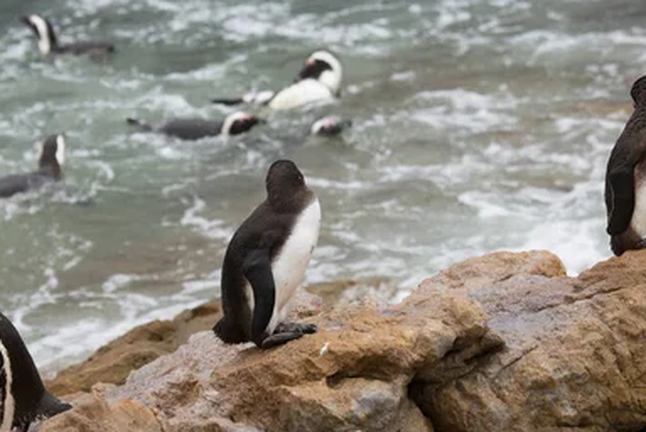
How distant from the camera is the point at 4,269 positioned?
25.5m

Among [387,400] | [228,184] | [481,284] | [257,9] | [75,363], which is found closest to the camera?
[387,400]

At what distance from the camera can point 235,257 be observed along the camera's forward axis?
43.5 ft

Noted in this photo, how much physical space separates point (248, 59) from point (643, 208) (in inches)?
837

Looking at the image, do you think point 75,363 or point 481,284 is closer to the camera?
point 481,284

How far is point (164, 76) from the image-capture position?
34.4 metres

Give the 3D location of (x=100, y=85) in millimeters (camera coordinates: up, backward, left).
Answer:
(1524, -34234, 2596)

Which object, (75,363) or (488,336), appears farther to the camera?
(75,363)

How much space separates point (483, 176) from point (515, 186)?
0.71 metres

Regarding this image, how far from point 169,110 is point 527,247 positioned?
907 cm

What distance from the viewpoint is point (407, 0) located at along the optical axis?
38.5 metres

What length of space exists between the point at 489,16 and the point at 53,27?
17.9 ft

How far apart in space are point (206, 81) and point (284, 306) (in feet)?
66.8

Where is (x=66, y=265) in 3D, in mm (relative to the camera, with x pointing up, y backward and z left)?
(-430, -25384, 2217)

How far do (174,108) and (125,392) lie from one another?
18.1m

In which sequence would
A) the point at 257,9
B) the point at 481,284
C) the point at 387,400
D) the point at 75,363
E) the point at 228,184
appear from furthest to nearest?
1. the point at 257,9
2. the point at 228,184
3. the point at 75,363
4. the point at 481,284
5. the point at 387,400

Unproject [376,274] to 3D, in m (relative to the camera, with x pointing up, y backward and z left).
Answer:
(-0.46, -23.39, -0.43)

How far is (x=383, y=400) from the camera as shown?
12.8 meters

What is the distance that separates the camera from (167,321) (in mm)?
19128

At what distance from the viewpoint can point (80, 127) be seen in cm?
3165

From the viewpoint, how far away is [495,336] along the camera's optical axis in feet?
44.9

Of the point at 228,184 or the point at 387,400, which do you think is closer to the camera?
the point at 387,400

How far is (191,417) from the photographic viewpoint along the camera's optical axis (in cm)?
1291
